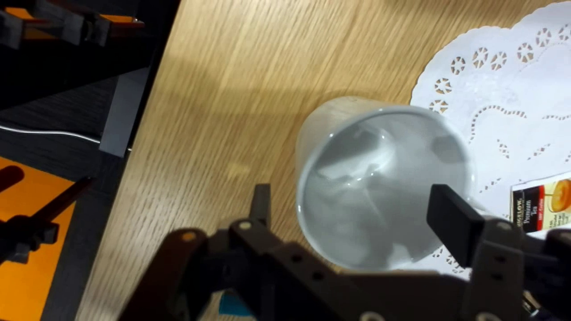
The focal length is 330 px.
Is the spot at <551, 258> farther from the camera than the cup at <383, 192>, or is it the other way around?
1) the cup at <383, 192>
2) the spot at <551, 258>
1
